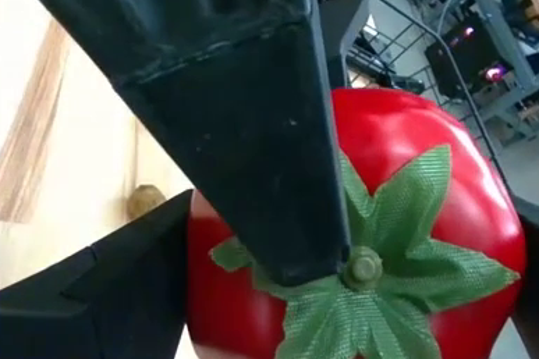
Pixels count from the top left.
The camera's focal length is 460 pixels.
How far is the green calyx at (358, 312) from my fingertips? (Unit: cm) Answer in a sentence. The green calyx at (358, 312) lies roughly 3.9 centimeters from the fingertips.
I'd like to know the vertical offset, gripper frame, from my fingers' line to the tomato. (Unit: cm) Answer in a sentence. Viewed through the wrist-mounted camera, the tomato is displaced vertically from the gripper's boresight by 2.9 centimeters up.
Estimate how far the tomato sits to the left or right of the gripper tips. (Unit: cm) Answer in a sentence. The horizontal offset in the image from the tool tip to the tomato is 0.4 centimeters to the right.
